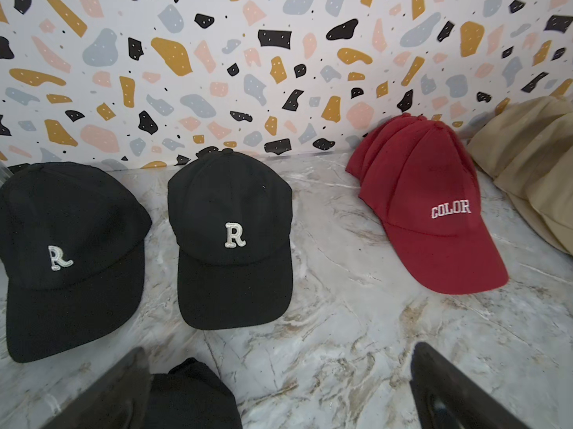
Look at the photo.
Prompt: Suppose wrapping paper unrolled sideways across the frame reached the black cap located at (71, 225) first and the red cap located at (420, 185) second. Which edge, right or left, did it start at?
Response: left

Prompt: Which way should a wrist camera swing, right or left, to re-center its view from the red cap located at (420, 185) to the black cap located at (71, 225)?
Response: left

